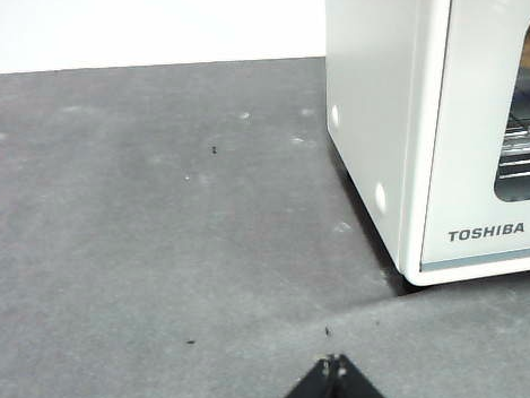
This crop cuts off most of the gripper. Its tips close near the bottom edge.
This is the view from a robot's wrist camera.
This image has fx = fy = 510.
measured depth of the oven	24.0 centimeters
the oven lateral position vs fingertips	8.0 centimeters to the right
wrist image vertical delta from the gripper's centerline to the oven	4.8 centimeters up
